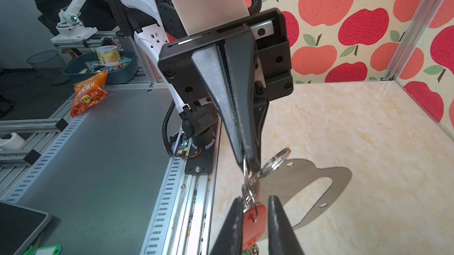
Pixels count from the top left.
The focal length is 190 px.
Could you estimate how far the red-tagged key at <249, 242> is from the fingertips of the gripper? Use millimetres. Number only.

34

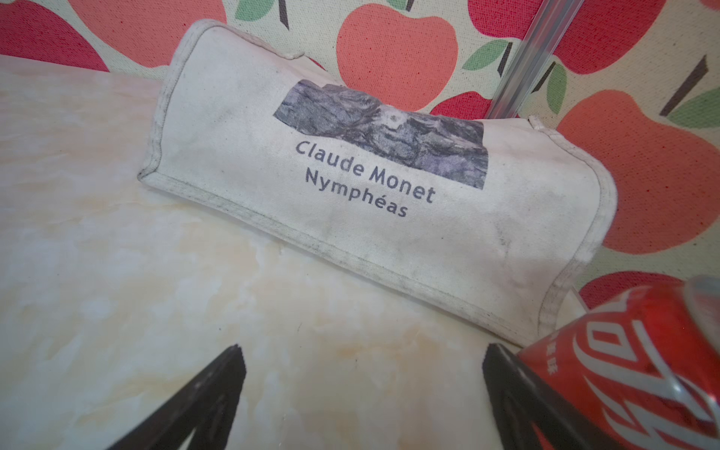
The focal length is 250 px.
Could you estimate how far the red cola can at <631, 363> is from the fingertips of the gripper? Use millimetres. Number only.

99

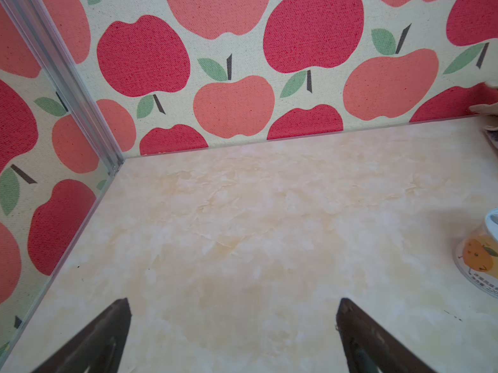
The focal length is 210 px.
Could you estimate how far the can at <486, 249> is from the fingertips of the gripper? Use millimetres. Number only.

298

